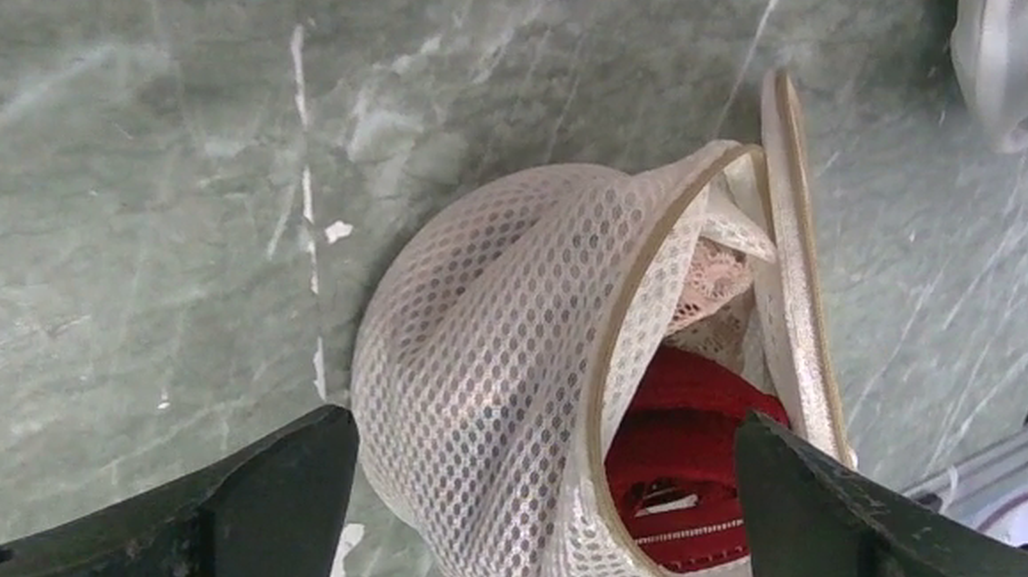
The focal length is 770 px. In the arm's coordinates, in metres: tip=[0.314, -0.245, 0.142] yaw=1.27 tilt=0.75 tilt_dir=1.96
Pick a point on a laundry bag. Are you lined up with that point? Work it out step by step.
Laundry bag: pixel (588, 274)
Going straight down, the gripper lands at: (318, 243)
Error right in the picture ≈ 0.041 m
Error up in the picture ≈ 0.009 m, after correcting for the viewing angle (in raw pixels, the point is below the landing spot)
Picture right, in the arm's axes = (cos(yaw), sin(yaw)) = (cos(1.27), sin(1.27)) = (0.296, 0.955)
Picture up, in the arm's axes = (-sin(yaw), cos(yaw)) = (-0.955, 0.296)
Move = error right · picture right + error up · picture up = 0.041 · (0.296, 0.955) + 0.009 · (-0.955, 0.296) = (0.004, 0.042) m
Target = tip + move = (0.314, -0.245) + (0.004, 0.042) = (0.318, -0.203) m
Length of the move = √(0.004² + 0.042²) = 0.042 m
Lined up (within 0.02 m)? 0.042 ≥ 0.02, so no
